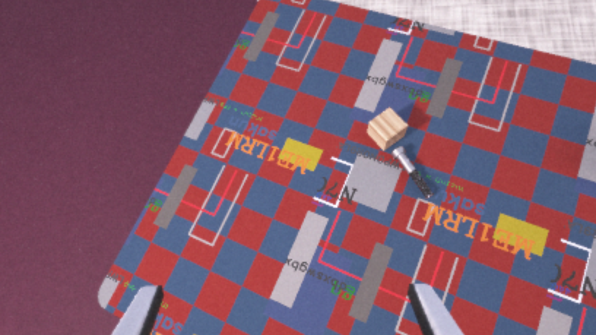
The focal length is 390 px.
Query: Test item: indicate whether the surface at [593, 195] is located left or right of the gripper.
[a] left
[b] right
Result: [b]
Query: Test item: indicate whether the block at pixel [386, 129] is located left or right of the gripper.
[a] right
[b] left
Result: [a]
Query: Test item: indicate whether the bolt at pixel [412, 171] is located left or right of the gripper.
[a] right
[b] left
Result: [a]
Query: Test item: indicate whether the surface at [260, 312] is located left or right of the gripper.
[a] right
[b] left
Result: [b]
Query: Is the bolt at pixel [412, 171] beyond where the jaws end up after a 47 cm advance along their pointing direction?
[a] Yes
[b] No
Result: [b]
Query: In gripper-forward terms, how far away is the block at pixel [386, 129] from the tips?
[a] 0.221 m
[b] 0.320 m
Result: [a]
